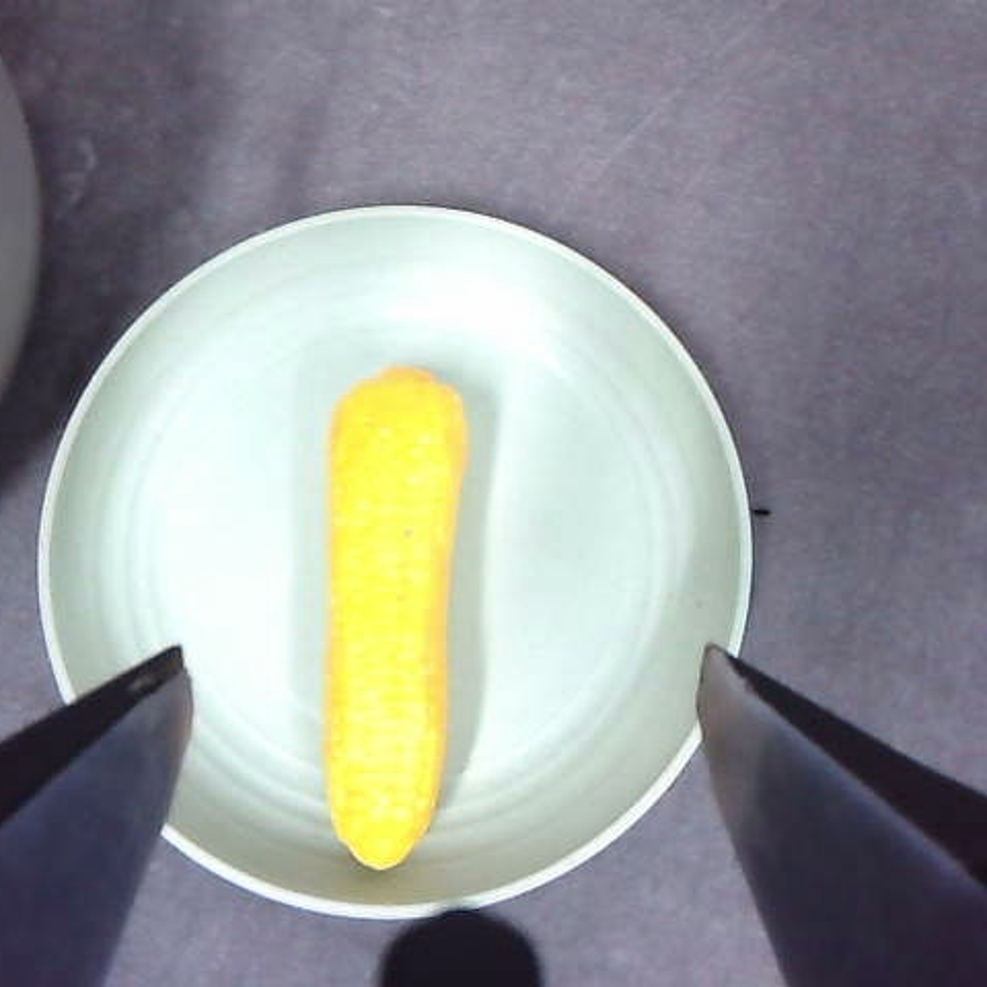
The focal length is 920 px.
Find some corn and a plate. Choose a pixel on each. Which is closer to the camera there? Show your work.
Corn: pixel (399, 422), depth ~ 25.5 cm
Plate: pixel (601, 566), depth ~ 28.3 cm
Depths: 25.5 < 28.3
Closer: corn
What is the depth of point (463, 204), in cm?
31.1
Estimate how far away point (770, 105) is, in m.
0.312
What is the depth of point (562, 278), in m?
0.280
